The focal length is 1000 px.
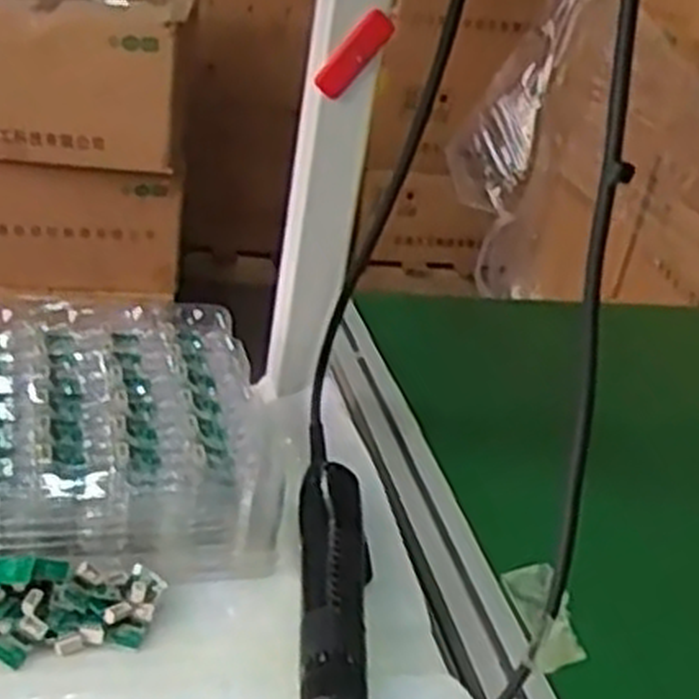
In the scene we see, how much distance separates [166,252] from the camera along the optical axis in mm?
2251

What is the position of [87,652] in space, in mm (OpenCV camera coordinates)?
(-136, 158, 501)

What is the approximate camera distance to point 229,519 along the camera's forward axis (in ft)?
1.847

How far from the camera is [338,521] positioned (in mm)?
594

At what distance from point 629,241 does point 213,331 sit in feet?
5.386

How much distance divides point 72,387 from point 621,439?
86.9cm

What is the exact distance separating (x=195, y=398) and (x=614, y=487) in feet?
2.744

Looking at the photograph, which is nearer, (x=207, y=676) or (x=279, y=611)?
(x=207, y=676)

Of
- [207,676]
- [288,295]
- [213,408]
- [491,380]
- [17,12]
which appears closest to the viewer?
[207,676]

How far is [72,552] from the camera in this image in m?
0.543

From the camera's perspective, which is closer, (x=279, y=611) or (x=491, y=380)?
(x=279, y=611)

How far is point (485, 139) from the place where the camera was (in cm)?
269.6

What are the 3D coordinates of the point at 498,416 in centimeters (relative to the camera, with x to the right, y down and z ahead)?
(13.9, 6.4, 95.7)

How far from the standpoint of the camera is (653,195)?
2.130m

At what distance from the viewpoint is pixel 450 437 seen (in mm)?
962

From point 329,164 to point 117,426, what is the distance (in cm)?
24.8

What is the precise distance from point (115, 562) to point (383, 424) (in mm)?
291

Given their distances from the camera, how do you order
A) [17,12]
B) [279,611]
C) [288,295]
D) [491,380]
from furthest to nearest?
[17,12]
[491,380]
[288,295]
[279,611]

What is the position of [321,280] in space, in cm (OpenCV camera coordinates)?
(-2.2, -5.1, 76.4)

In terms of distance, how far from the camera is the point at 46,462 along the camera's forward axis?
560 millimetres

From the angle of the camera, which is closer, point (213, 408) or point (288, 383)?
point (213, 408)

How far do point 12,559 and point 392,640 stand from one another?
0.213 meters

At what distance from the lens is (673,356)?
1273 mm
